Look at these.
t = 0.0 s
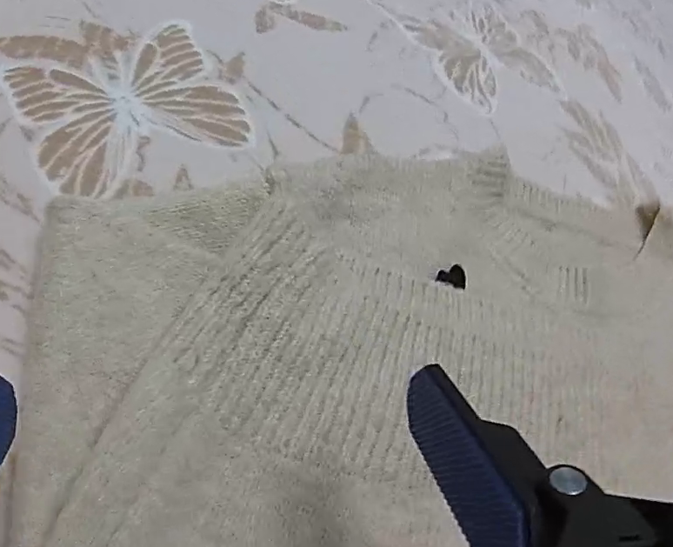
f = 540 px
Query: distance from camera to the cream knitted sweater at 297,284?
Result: 20.8 centimeters.
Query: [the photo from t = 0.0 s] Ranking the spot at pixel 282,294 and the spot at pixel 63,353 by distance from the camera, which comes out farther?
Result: The spot at pixel 282,294.
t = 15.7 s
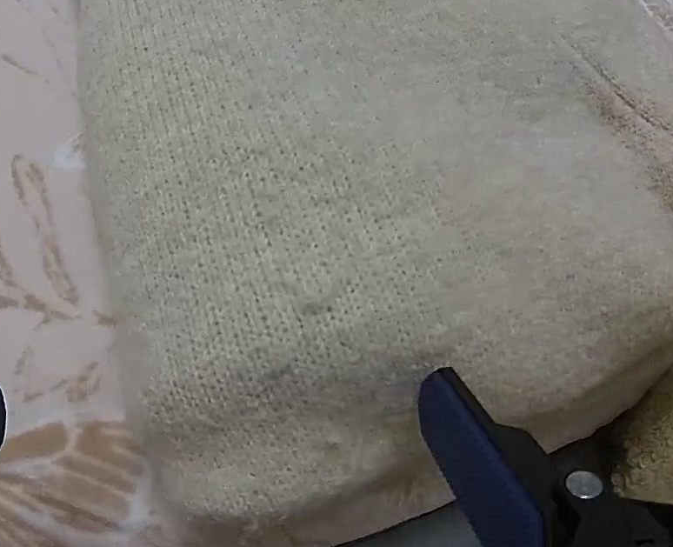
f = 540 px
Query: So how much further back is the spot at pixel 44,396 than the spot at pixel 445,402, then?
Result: 5.2 centimeters.
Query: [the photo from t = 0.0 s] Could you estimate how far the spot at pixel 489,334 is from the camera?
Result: 22.9 centimeters.
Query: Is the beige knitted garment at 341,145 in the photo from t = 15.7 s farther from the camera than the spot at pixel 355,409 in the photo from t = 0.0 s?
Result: No.
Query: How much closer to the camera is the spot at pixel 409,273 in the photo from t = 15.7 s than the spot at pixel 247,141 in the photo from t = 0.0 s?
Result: 12.5 centimeters.
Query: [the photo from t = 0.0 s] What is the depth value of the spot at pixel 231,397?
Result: 17.8 centimeters.
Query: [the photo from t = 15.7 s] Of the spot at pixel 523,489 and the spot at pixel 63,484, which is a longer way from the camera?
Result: The spot at pixel 63,484.
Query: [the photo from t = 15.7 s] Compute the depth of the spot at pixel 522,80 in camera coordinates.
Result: 16.7 centimeters.
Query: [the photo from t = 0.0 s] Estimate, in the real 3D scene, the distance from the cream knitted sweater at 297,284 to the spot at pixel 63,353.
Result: 9.1 centimeters.
